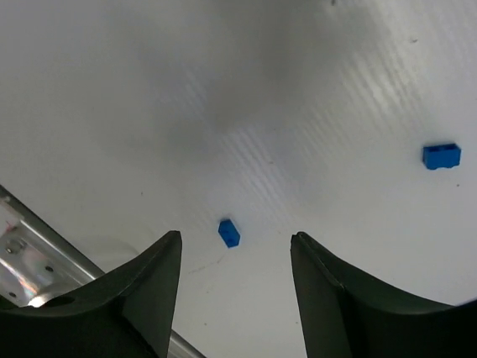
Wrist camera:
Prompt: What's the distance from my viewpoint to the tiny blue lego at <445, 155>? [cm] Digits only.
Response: 17.1

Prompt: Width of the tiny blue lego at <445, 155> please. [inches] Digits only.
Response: 0.5

